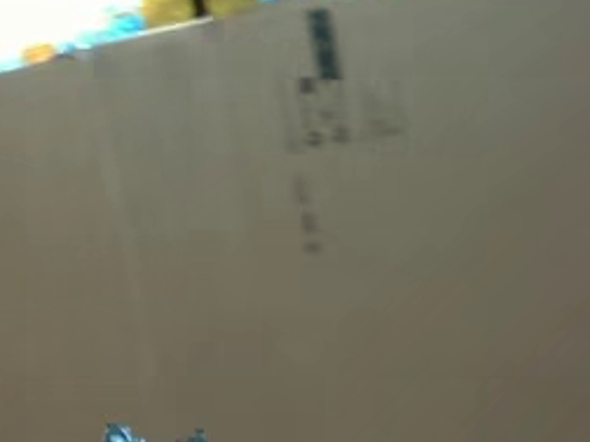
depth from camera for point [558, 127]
About 695 mm
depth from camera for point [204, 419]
About 796 mm
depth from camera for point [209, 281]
About 774 mm
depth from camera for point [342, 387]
About 764 mm
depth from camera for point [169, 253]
About 777 mm
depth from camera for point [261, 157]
About 746 mm
